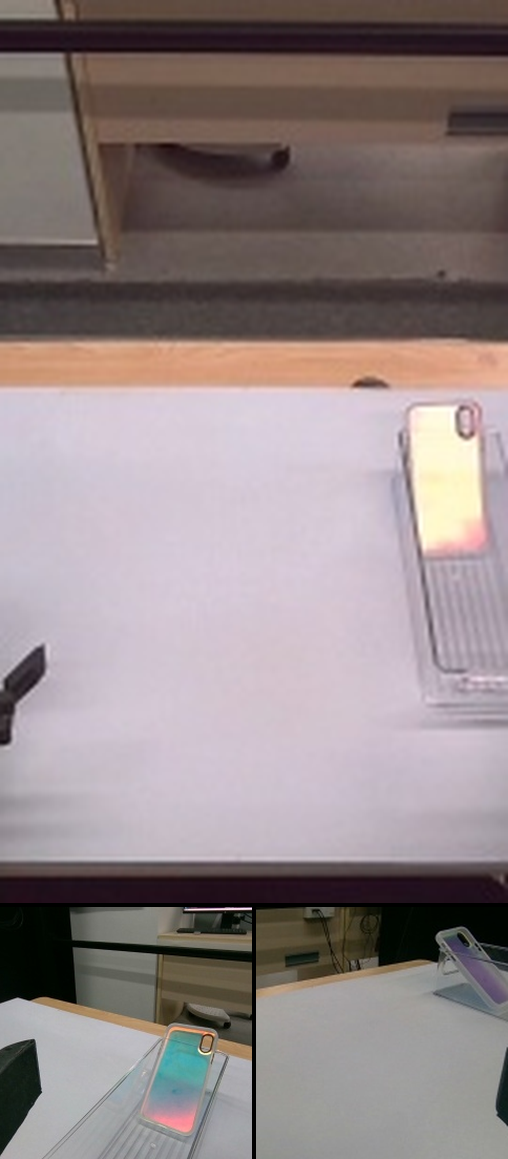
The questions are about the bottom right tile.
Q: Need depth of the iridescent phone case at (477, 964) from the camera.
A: approximately 465 millimetres
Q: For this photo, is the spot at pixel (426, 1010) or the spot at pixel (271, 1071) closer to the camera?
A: the spot at pixel (271, 1071)
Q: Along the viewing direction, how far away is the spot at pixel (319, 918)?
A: approximately 1528 millimetres
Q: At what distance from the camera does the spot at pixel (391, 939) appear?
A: approximately 1517 millimetres
